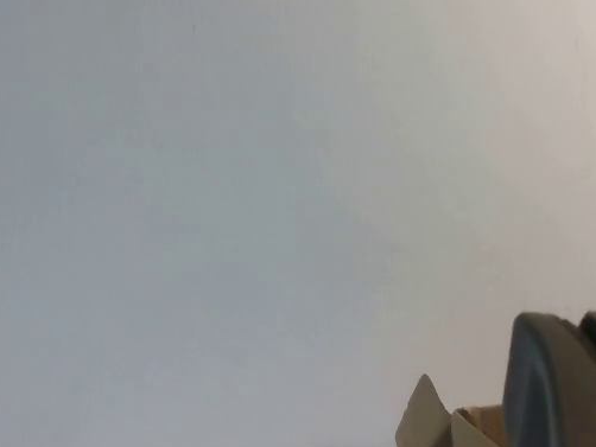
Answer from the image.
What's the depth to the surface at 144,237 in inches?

29.1

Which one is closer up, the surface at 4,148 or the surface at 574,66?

surface at 4,148

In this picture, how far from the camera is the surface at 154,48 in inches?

28.5

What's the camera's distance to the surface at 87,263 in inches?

28.8

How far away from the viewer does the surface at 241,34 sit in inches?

29.2

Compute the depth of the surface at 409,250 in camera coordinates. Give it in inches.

31.3

